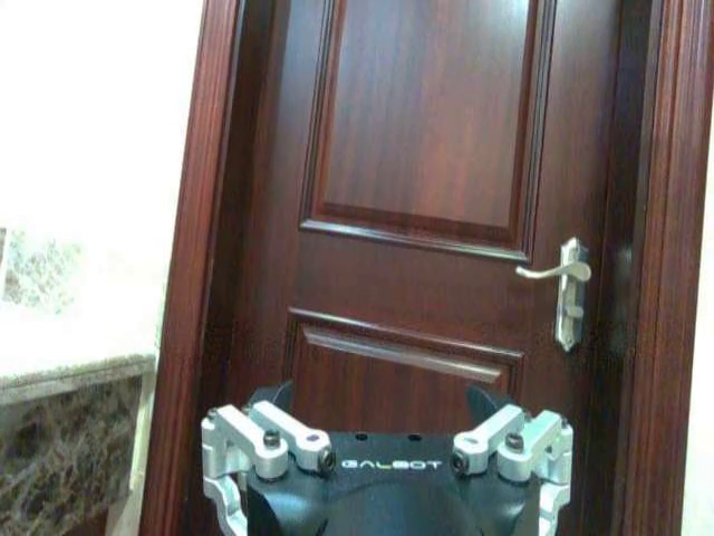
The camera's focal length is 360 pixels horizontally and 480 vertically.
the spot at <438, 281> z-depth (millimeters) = 668
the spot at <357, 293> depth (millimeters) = 692
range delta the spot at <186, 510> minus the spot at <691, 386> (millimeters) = 154
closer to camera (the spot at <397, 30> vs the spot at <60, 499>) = spot at <60, 499>
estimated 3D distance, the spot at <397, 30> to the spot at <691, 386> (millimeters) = 640
